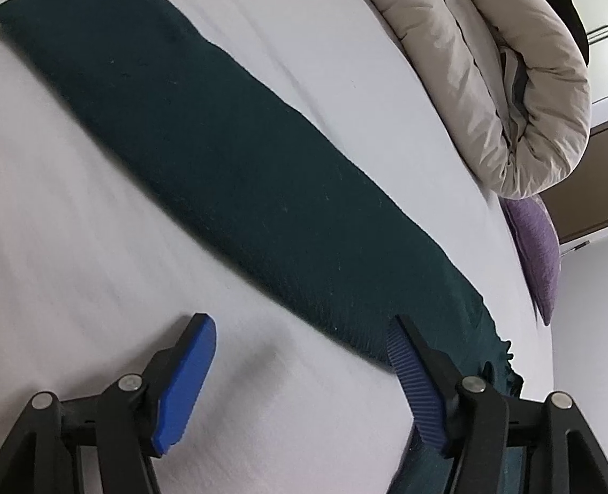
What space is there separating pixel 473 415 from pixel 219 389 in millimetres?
91

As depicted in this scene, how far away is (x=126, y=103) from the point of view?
109 millimetres

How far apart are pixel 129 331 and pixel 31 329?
0.035 m

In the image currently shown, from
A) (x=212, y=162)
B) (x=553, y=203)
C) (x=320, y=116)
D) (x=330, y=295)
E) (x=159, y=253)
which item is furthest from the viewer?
(x=553, y=203)

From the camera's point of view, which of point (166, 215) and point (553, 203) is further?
point (553, 203)

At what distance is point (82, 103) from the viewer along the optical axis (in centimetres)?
9.7

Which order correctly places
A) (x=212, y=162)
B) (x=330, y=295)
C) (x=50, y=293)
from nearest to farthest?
(x=50, y=293) < (x=212, y=162) < (x=330, y=295)

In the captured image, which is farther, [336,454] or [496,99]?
[496,99]

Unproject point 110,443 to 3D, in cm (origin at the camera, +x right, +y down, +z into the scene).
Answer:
(-4.1, 4.3, 5.2)

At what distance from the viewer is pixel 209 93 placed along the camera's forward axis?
0.145 m

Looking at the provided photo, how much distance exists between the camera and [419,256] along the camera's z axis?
0.854 feet

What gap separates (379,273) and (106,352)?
0.546 feet

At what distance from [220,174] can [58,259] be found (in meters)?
0.078

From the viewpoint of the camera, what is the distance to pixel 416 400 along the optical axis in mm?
87

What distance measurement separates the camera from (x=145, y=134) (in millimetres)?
114

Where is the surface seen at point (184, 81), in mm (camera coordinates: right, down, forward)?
(-57, -79, 135)

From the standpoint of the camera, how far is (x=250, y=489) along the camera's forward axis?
10.8 cm

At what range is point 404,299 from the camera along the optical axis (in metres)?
0.223

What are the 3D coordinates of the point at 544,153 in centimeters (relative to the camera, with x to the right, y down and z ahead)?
(47.4, -17.7, 49.8)

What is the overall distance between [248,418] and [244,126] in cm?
13.8

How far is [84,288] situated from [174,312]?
3.5 cm

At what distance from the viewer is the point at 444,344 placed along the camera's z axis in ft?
0.833
